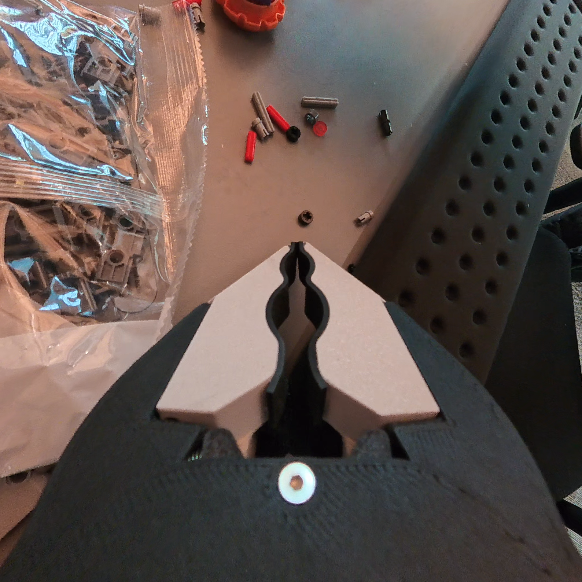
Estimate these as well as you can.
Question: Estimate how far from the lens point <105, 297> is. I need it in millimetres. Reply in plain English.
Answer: Depth: 115 mm.

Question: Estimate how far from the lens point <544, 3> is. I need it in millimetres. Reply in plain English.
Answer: Depth: 231 mm.

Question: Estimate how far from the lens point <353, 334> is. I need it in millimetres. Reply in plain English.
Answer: Depth: 83 mm.

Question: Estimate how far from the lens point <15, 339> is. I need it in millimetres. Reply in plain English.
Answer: Depth: 89 mm.

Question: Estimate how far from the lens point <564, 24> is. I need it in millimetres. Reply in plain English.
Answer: Depth: 238 mm.

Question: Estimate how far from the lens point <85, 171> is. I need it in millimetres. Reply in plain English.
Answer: Depth: 109 mm.

